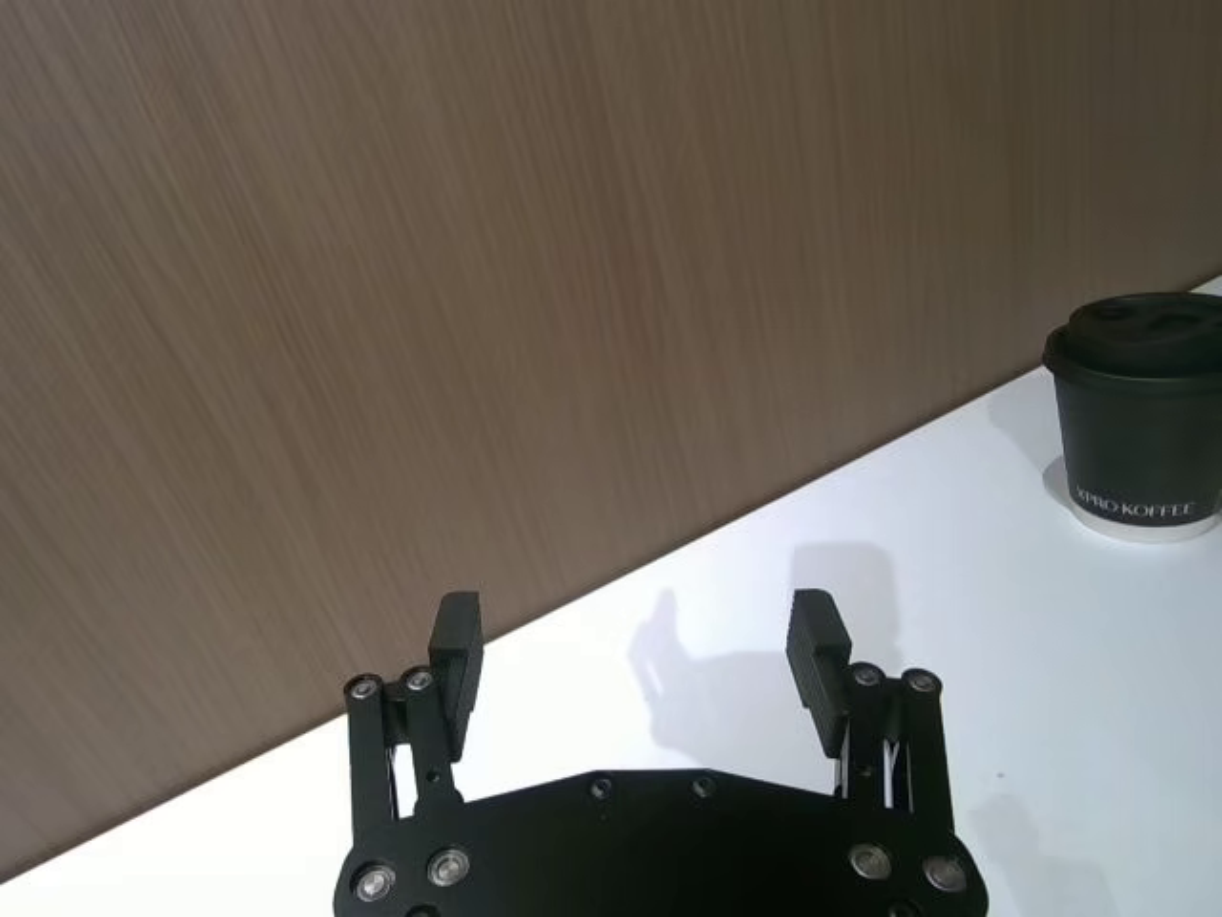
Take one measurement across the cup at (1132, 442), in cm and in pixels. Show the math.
Real size ~ 12.0 cm
Opposite edges: (1132, 297), (1132, 539)
Apparent size = 539 - 297 = 242 px
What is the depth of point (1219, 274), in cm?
63.9
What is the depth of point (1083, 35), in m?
0.490
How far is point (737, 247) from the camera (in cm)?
42.7
